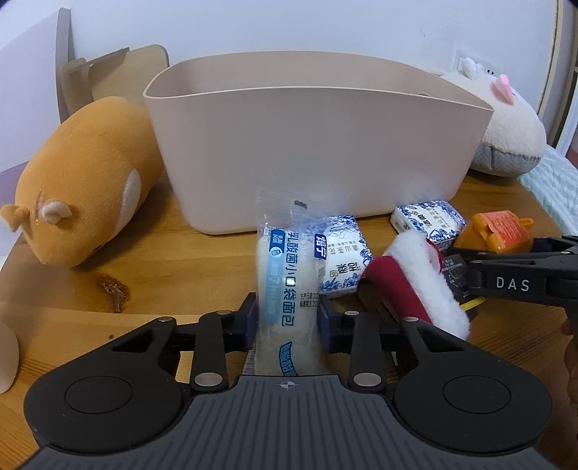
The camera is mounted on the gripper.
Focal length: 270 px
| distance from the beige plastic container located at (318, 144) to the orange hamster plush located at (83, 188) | 157 millimeters |
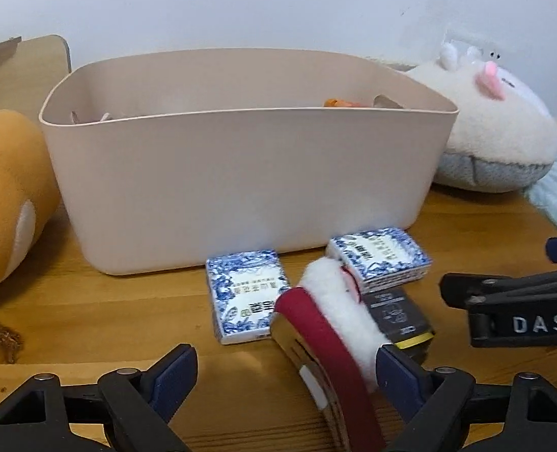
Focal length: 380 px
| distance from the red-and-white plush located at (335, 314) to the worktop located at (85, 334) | 151 millimeters |
